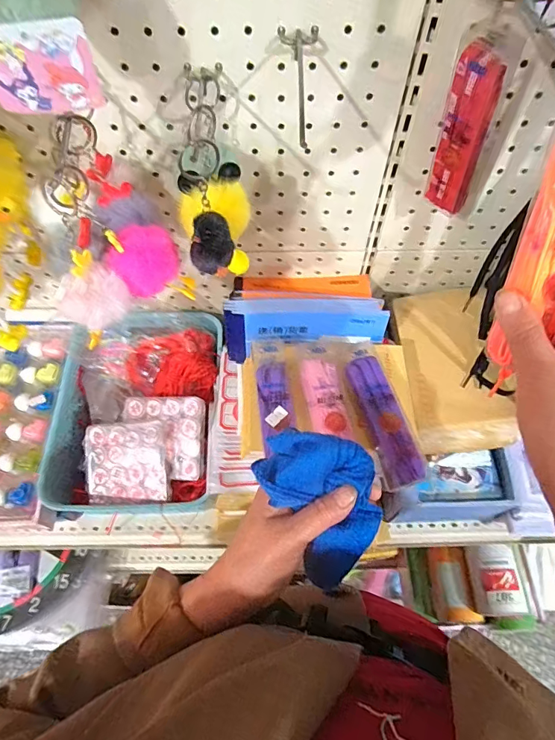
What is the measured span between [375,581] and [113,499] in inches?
28.62

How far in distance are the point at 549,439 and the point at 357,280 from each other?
35.9 cm

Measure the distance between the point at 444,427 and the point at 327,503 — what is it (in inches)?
9.85

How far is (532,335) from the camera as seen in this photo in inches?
10.19

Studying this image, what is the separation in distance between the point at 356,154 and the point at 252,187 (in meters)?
0.107

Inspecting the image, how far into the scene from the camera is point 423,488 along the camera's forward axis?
52.4 centimetres

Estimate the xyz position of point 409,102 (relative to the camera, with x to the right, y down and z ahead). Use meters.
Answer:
(0.116, -0.235, 0.390)

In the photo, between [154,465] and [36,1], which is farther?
[154,465]

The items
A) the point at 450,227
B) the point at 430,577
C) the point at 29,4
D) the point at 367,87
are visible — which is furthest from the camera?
the point at 430,577

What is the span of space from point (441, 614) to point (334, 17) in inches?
29.35

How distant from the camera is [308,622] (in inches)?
13.44

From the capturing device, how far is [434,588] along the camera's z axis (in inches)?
27.05

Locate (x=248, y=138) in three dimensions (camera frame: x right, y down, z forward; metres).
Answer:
(-0.026, -0.212, 0.406)

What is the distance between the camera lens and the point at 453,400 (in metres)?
0.515

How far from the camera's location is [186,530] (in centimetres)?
58.4

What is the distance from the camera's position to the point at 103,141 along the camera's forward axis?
0.398 metres

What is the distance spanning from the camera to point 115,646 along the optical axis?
12.68 inches

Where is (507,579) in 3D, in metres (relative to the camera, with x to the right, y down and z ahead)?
(0.318, 0.291, 0.613)

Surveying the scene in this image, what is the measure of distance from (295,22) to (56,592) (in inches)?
31.79

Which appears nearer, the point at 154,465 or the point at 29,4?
the point at 29,4

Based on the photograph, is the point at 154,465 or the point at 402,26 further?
the point at 154,465

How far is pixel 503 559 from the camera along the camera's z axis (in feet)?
2.044

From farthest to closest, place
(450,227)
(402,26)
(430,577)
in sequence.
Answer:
(430,577), (450,227), (402,26)
